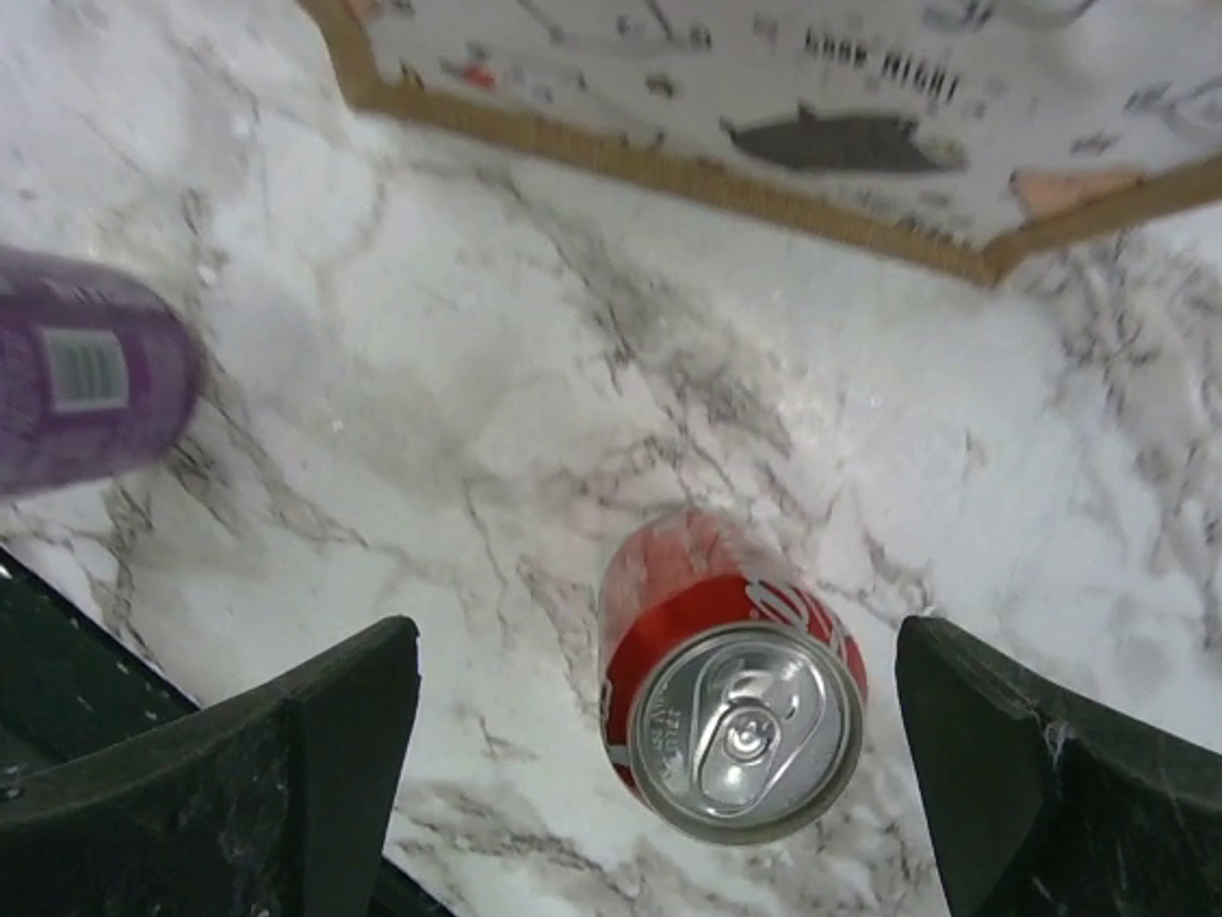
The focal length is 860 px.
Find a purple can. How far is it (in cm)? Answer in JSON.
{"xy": [98, 356], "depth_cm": 21.0}
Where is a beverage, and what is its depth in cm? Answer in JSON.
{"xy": [733, 677], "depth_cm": 18.6}
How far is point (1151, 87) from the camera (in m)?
0.15
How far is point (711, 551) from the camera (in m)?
0.23
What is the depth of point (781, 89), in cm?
19.6
